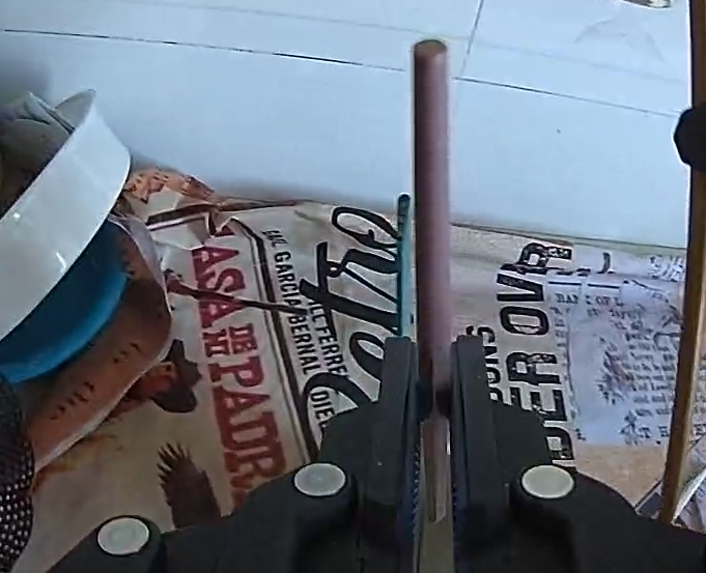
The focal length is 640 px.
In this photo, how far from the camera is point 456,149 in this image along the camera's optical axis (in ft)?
1.439

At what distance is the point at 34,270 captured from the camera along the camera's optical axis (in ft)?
0.966

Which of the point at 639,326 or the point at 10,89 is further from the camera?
the point at 639,326

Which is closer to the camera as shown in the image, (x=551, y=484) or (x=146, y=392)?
(x=551, y=484)

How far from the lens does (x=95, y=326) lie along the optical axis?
37.5 cm

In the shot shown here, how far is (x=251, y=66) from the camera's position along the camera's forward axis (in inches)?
15.66

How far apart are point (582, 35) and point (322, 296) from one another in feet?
0.869

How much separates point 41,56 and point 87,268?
15.2 centimetres

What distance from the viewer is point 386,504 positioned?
7.8 centimetres

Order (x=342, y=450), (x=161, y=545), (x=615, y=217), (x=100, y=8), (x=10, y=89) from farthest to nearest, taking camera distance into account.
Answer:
(x=615, y=217) > (x=10, y=89) > (x=100, y=8) > (x=342, y=450) > (x=161, y=545)

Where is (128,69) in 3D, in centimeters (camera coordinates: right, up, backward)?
(-15.8, 14.2, -40.0)

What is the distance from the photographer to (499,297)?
0.504 meters

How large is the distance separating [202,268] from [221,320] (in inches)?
1.90

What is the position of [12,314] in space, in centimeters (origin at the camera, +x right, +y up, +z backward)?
(-17.6, -2.0, -29.7)

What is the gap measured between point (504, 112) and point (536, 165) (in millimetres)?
54

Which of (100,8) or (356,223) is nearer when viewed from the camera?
(100,8)

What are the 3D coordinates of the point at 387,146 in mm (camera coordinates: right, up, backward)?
(23, 98, -440)

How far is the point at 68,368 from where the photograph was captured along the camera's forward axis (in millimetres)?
389

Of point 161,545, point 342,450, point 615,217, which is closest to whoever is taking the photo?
point 161,545

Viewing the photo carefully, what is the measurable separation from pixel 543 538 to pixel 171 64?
0.397 metres

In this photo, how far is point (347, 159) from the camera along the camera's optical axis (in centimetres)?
44.9

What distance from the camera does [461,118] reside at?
42.0 cm

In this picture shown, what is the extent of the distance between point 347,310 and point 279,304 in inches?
2.02
